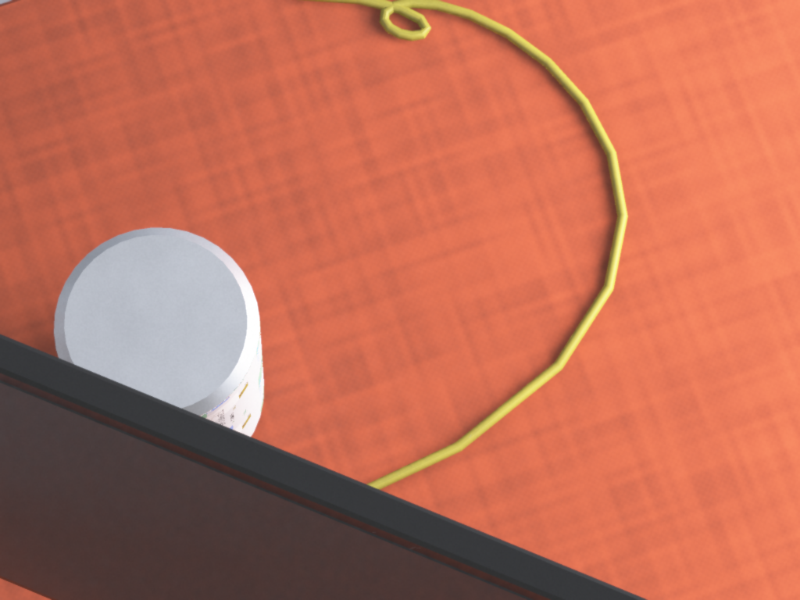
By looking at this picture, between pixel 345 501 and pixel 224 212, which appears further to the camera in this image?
pixel 224 212

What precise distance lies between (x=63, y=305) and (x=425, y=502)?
18.0cm

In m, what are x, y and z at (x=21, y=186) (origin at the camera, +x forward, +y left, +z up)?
(1.151, 0.153, 0.046)

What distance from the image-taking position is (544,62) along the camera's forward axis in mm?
1168

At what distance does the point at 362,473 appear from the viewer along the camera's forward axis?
1125 mm

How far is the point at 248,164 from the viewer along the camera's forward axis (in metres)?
1.157

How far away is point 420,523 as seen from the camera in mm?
611

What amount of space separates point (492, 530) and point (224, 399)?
150mm

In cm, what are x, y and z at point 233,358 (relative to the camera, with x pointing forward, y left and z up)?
(102.2, 6.0, -2.1)

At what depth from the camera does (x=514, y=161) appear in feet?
3.808

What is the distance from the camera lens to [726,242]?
1.154 meters

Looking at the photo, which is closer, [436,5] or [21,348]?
[21,348]

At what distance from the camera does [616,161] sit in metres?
1.158

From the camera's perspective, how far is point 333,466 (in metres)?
1.125

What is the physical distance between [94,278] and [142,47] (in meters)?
0.170

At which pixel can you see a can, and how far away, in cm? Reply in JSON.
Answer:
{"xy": [167, 323], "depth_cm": 102.5}

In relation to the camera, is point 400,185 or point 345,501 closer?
point 345,501

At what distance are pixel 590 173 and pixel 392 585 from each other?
513 mm
